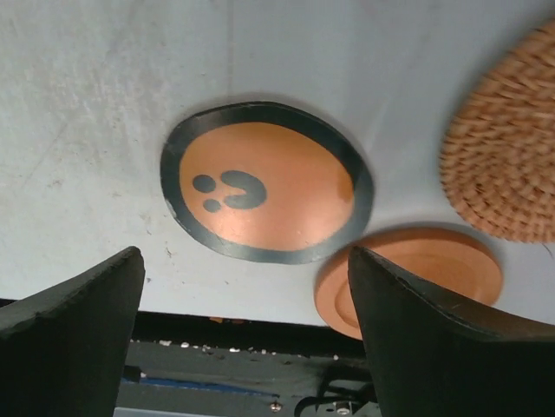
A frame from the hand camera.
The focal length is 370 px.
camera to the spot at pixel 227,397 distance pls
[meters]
0.294 meters.
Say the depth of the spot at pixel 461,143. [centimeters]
13.6 centimeters.
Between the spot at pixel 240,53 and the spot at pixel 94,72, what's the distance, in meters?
0.051 meters.
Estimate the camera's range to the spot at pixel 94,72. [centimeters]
12.3 centimeters.
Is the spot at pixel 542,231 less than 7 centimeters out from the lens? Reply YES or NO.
NO.
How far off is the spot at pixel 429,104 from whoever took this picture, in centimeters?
13.1 centimeters.
